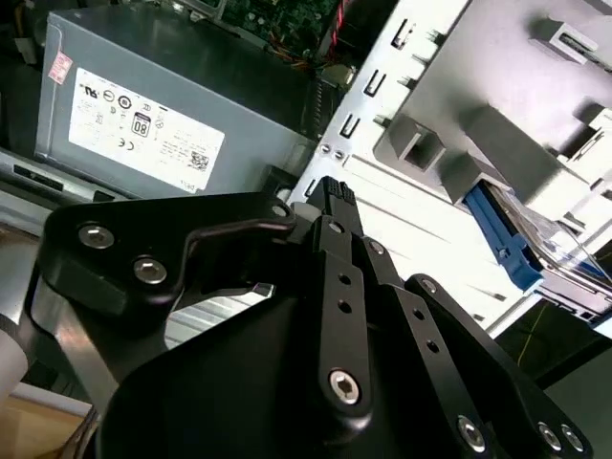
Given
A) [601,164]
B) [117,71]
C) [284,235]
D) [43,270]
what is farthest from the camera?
[601,164]

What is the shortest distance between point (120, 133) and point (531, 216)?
1.026ft

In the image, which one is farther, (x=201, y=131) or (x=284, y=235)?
(x=201, y=131)

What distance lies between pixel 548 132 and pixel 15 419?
1.30m

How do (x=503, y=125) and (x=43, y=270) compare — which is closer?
(x=43, y=270)

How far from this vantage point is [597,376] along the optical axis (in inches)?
63.63

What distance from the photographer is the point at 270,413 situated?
6.3 centimetres

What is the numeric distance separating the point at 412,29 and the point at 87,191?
0.613 ft

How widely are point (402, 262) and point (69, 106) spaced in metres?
0.35

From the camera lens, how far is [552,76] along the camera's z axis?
311mm

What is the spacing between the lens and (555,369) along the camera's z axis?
1697 millimetres

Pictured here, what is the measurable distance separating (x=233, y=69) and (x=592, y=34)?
0.908 feet

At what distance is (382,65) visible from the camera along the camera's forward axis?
0.16 meters

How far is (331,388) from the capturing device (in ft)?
0.20

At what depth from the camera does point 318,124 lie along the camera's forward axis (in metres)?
0.22

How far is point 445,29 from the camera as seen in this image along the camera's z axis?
0.991ft

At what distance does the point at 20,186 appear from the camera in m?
0.21

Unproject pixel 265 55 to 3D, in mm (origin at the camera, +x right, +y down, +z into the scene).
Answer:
(-30, -133, 291)

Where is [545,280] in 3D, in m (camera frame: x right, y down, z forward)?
(0.156, 0.034, 0.243)

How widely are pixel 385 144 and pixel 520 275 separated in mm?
170

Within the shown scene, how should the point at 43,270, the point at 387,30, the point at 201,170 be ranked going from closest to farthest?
the point at 43,270 < the point at 387,30 < the point at 201,170

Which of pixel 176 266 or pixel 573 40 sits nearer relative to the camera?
pixel 176 266

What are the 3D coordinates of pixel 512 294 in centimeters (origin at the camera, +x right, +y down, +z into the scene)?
(25.1, 8.0, 45.5)
